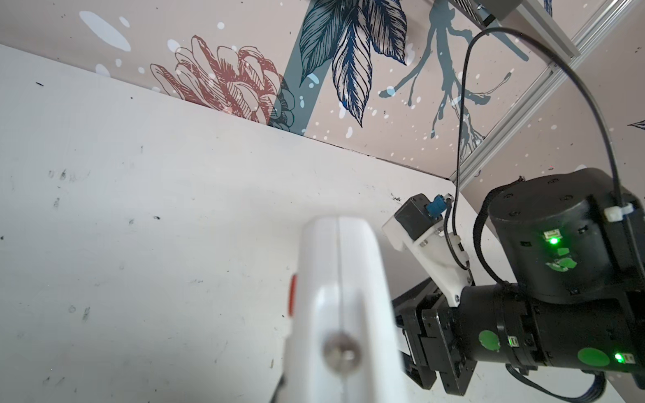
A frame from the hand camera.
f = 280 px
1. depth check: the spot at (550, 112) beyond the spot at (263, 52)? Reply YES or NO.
YES.
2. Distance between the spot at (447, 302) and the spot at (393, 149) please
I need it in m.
0.59
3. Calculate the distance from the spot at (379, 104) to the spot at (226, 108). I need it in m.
0.35
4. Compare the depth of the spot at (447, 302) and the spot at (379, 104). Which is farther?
spot at (379, 104)
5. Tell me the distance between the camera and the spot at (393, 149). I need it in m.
0.77
